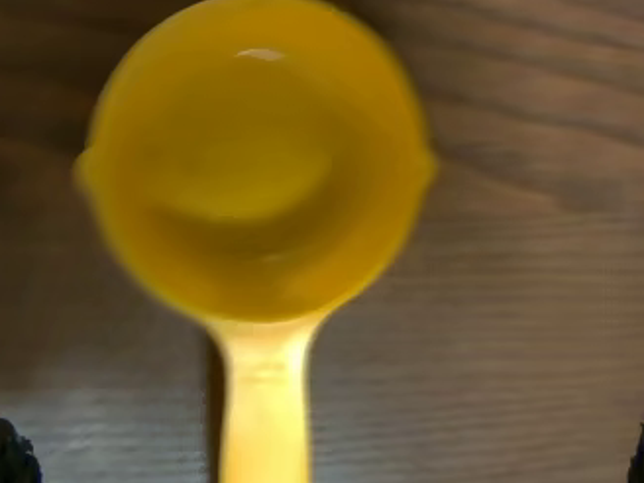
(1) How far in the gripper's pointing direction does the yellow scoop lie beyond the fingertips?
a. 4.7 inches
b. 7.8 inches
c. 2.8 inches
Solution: c.
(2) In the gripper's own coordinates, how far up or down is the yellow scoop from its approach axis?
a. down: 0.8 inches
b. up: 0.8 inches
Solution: b.
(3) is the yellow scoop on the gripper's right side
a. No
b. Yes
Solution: a.
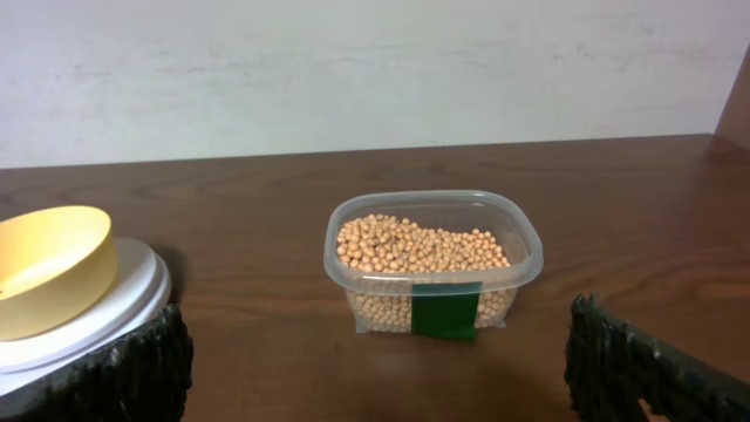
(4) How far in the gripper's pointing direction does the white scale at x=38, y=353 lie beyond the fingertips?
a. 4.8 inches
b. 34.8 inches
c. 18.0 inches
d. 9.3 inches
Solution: a.
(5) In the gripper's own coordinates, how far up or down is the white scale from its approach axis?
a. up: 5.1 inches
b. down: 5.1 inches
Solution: b.
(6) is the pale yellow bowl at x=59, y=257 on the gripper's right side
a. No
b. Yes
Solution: a.
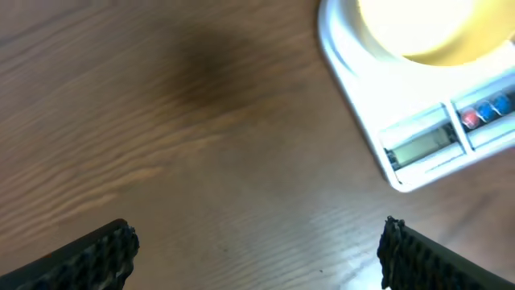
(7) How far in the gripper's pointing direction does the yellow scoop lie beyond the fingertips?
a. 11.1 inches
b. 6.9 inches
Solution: b.
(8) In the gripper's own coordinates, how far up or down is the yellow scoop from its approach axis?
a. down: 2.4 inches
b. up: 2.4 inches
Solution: b.
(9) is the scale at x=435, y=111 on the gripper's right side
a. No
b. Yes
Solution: b.
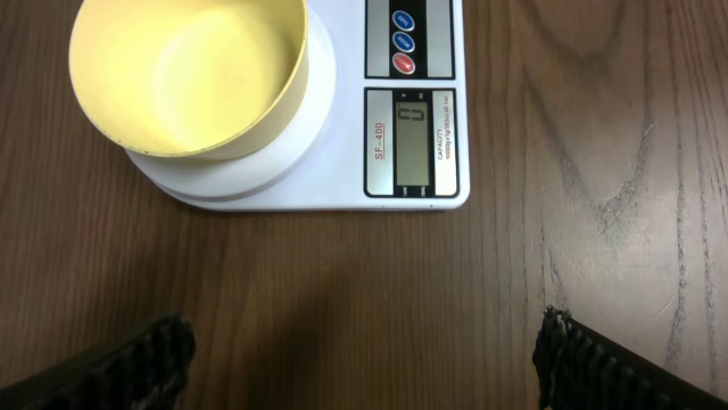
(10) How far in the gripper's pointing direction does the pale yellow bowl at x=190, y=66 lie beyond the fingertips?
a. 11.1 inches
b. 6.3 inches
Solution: b.
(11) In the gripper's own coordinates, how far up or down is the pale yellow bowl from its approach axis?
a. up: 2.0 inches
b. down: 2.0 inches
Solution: a.
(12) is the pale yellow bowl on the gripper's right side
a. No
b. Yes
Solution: a.
